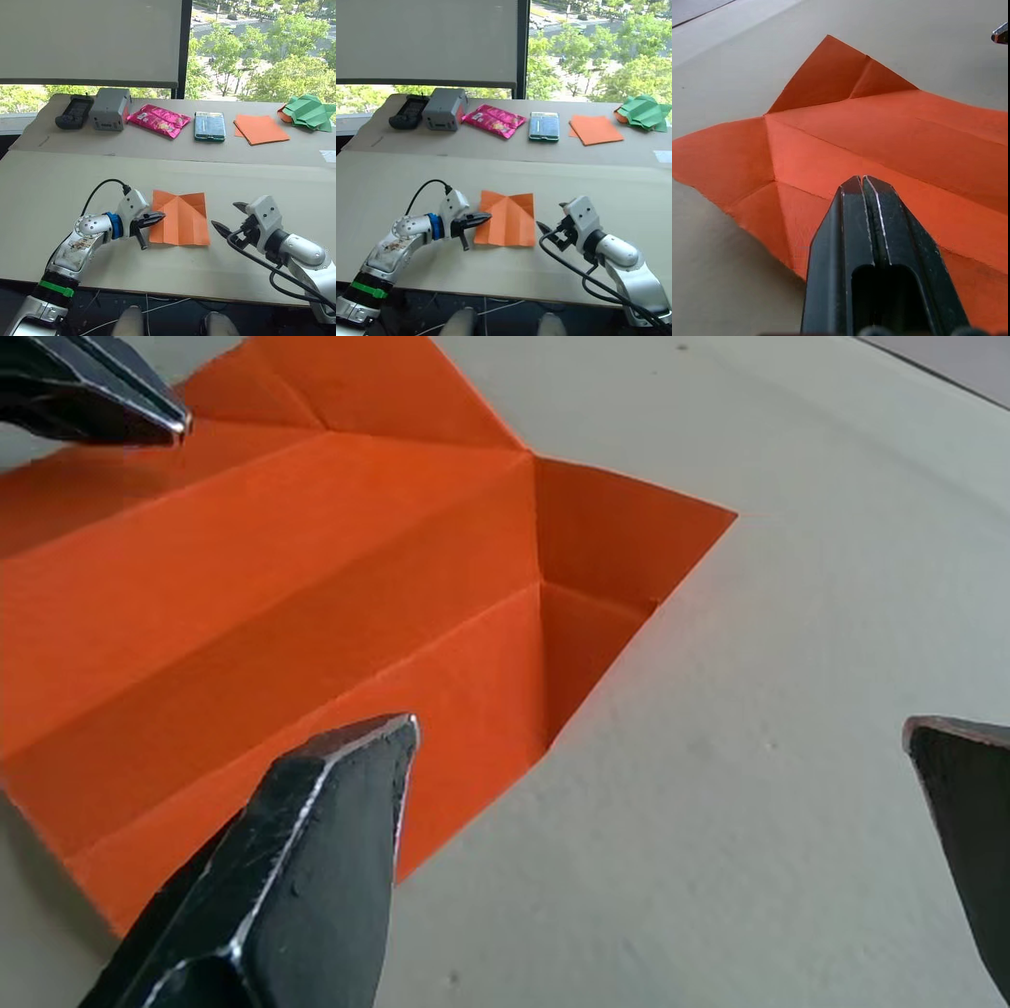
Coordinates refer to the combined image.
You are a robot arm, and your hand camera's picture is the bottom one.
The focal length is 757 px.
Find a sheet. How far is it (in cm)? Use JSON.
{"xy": [346, 573], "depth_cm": 18.4}
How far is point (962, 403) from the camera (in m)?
0.244
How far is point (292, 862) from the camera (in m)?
0.066
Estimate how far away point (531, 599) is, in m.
0.186
